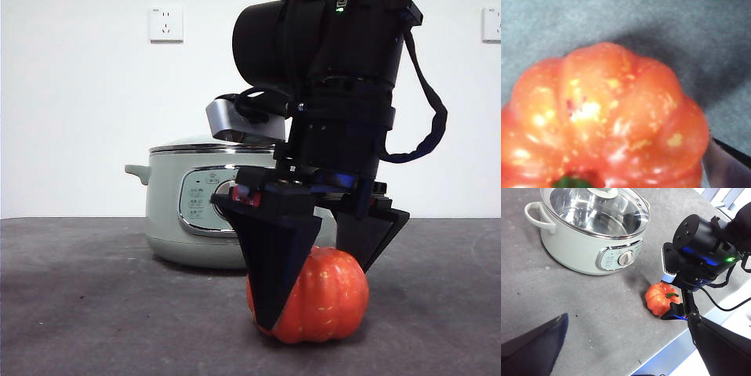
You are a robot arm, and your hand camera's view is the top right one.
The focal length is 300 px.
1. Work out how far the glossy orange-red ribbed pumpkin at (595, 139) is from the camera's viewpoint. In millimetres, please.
90 mm, roughly.
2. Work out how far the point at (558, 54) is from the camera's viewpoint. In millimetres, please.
136 mm, roughly.
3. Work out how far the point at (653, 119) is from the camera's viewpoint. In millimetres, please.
92 mm, roughly.
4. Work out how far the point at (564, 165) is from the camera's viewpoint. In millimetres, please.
92 mm, roughly.
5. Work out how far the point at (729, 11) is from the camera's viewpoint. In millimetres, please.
137 mm, roughly.
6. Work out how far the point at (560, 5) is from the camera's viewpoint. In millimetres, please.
132 mm, roughly.
